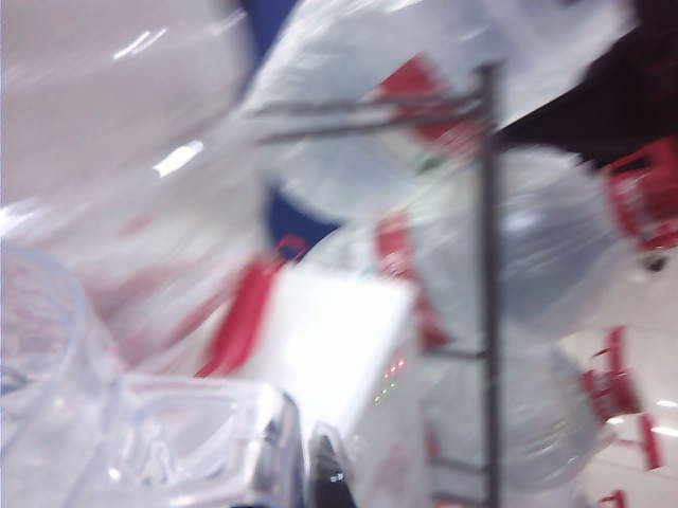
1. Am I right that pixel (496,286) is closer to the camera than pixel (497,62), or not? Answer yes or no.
no
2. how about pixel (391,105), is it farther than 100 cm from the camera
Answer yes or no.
no
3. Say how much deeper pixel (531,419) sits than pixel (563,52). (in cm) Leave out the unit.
29.6
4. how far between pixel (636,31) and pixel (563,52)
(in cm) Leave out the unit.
12.2
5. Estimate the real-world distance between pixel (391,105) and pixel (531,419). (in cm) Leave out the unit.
47.6
